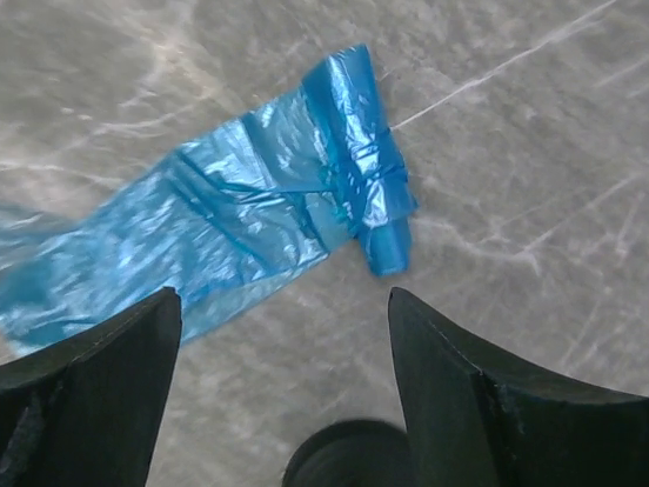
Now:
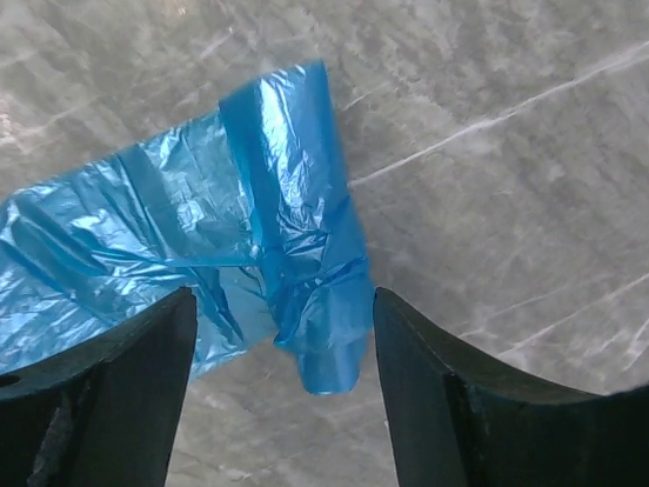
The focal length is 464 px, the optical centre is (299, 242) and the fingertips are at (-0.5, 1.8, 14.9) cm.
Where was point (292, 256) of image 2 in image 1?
[357, 162]
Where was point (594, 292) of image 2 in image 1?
[577, 202]
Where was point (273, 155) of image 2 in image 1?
[340, 99]
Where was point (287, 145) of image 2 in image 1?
[348, 93]
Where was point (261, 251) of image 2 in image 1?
[334, 171]
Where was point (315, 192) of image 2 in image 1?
[369, 119]
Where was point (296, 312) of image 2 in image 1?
[362, 203]
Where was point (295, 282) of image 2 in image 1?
[360, 180]
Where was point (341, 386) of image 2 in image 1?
[398, 263]
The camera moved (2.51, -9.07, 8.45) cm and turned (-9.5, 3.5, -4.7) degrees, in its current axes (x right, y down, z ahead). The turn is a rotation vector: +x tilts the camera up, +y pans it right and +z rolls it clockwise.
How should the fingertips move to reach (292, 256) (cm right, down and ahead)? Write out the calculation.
Match in image 1: (357, 162)
Lens distortion: small
Without the rotation = (357, 162) rotated by (9.5, -3.5, 4.7) degrees = (340, 85)
Shift in y = 85 - 256 = -171 px
Pixels from centre = 85 - 242 = -157 px
Depth = (focal length * move down - pixels from centre * move ahead) / shift = (464 * (-9.07) - (-157) * 8.45) / (-171) = (-4208.48 - (-1326.65)) / (-171) = -2881.83 / (-171) = 16.9 cm
Right of the camera = (x - centre x) * depth / focal length = (292 - 299) * 16.9 / 464 = -0.3 cm
Down from the camera = (y - centre y) * depth / focal length = (256 - 242) * 16.9 / 464 = 0.5 cm
Offset = (right, down, depth) - fingertips = (-0.3, 0.5, 16.9) - (-0.5, 1.8, 14.9) = (0.2, -1.3, 2.0) cm
Would closing now pinch that exact spot? no
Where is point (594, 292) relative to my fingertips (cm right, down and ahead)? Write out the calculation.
Match in image 1: (577, 202)
Lens distortion: small
Without the rotation = (577, 202) rotated by (9.5, -3.5, 4.7) degrees = (551, 147)
Shift in y = 147 - 292 = -145 px
Pixels from centre = 147 - 242 = -95 px
Depth = (focal length * move down - pixels from centre * move ahead) / shift = (464 * (-9.07) - (-95) * 8.45) / (-145) = (-4208.48 - (-802.75)) / (-145) = -3405.73 / (-145) = 23.5 cm
Right of the camera: about 15.1 cm
Down from the camera: about 2.6 cm
Offset = (right, down, depth) - fingertips = (15.1, 2.6, 23.5) - (-0.5, 1.8, 14.9) = (15.6, 0.8, 8.6) cm
Would closing now pinch that exact spot? no
